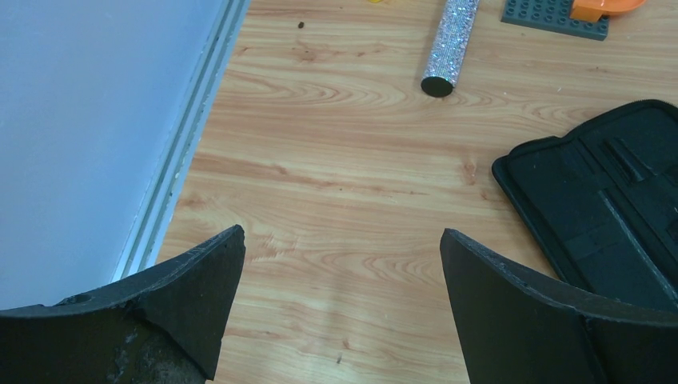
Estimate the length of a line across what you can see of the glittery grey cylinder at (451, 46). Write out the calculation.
Actual span ≈ 3.8 cm
Edges: (433, 41), (465, 51)
Apparent span = √((465 - 433)² + (51 - 41)²) = 34 px
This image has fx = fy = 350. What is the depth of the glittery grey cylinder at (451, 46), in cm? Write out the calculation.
Depth = focal length · actual span / apparent span = 350 · 3.8 / 34 = 39.1 cm
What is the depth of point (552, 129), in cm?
39.3
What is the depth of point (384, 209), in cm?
37.2
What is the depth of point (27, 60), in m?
0.296
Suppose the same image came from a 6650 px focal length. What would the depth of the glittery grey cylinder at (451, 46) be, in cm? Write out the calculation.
Depth = focal length · actual span / apparent span = 6650 · 3.8 / 34 = 743.2 cm
